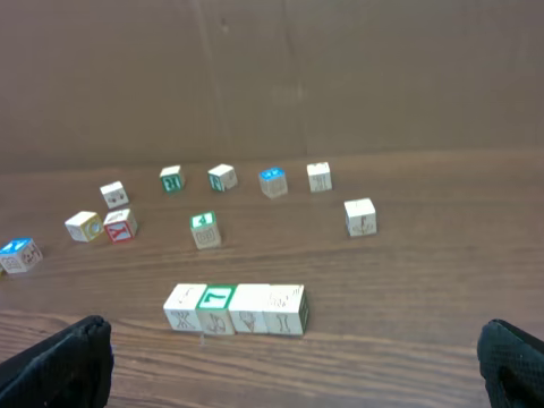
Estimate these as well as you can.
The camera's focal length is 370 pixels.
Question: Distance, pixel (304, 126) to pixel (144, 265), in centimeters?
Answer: I get 33.1 cm.

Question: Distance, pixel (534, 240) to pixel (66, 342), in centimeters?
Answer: I get 39.6 cm.

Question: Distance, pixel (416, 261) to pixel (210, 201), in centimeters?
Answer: I get 31.1 cm.

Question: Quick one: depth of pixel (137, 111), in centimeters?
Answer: Its depth is about 70.2 cm.

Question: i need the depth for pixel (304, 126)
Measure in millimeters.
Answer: Looks like 608 mm.

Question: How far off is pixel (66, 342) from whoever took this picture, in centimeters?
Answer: Somewhere near 8.2 cm.

